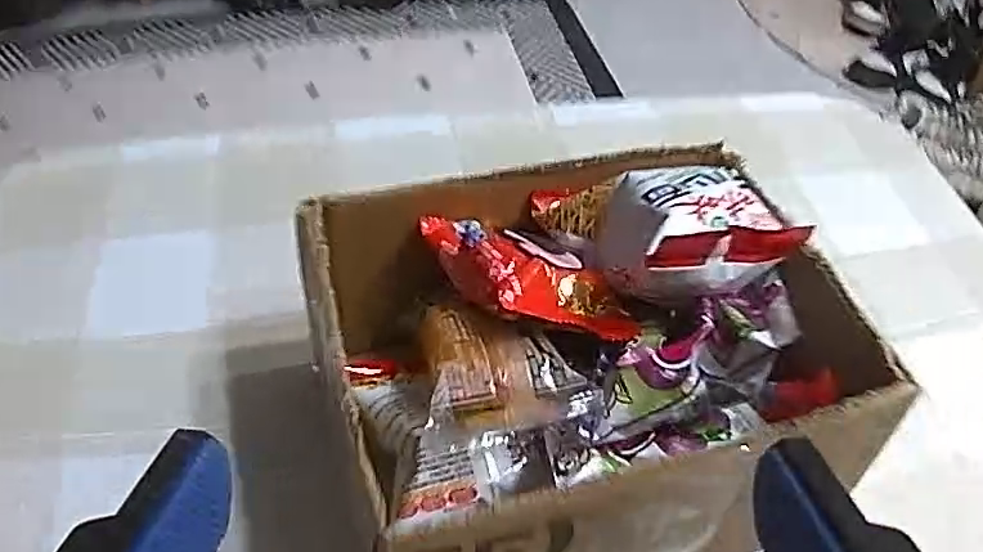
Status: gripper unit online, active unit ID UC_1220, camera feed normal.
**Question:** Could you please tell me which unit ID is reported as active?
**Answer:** The active unit ID is UC_1220.

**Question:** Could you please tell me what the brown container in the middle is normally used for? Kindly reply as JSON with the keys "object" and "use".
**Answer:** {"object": "cardboard box", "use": "storing or carrying items"}

**Question:** Work out how far the checked table at <104, 296> is from the camera's viewpoint. [cm]
**Answer:** around 43.8 cm

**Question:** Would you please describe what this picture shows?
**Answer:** An open cardboard box filled with colourful, shiny packets sits on a pale checked surface, with two blue-and-black gripper fingers in the foreground.

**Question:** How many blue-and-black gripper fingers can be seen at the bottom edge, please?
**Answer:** Two gripper fingers

